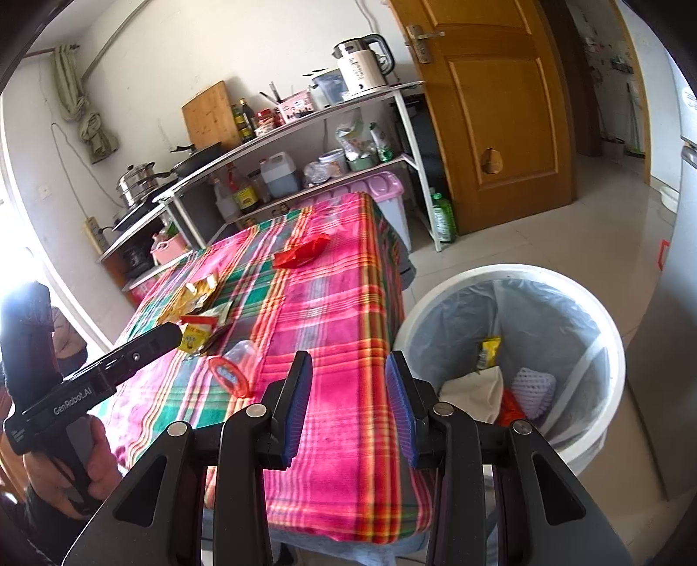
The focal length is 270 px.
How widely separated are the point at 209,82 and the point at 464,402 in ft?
5.666

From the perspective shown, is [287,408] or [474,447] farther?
[287,408]

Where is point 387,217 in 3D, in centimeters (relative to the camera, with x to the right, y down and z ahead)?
(16.9, -31.1, 107.0)

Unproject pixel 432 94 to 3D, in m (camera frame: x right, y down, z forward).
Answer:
(0.334, -0.775, 0.796)

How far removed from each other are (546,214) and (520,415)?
1.275 m

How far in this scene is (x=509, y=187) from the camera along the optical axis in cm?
102.6

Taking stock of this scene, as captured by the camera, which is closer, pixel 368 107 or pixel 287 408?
pixel 287 408

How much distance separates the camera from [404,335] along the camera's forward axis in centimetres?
26.9

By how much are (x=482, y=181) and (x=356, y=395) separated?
1.179 metres

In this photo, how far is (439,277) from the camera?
103.4 centimetres

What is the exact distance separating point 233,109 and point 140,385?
136.2 cm

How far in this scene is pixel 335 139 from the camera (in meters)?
1.241

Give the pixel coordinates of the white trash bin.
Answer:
(580, 301)

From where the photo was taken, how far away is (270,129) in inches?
41.21

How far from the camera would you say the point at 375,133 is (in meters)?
1.074

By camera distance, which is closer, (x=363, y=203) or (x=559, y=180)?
(x=363, y=203)

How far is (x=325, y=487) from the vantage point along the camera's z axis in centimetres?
13.8

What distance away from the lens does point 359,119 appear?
1021 mm
